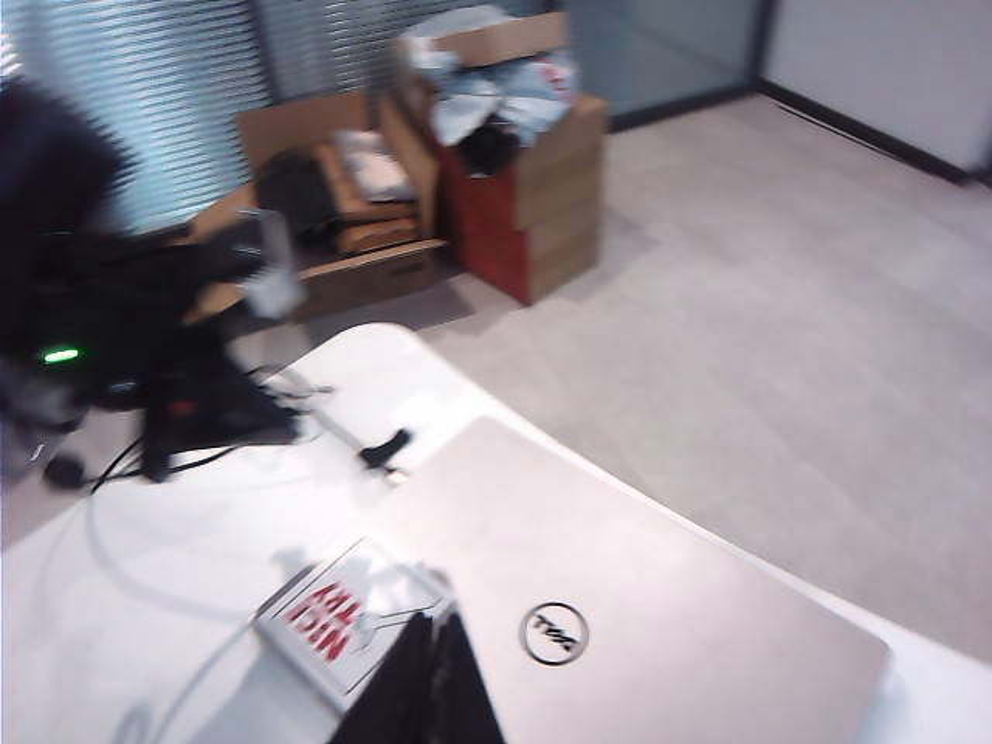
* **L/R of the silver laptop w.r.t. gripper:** right
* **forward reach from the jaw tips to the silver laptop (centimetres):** 22
